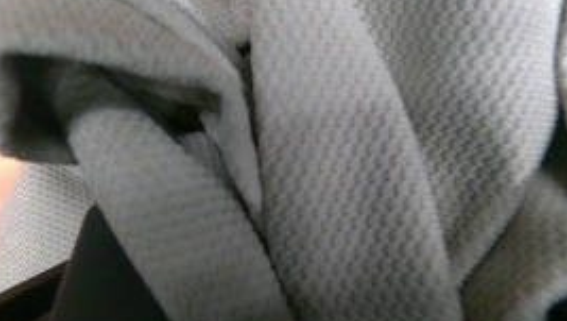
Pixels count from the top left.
The range from the camera to the spot at (x=173, y=292) is 0.061 m.
Measured from the camera, the spot at (x=379, y=11) is 0.062 m away.
The spot at (x=13, y=292) appears at a camera distance of 0.073 m.
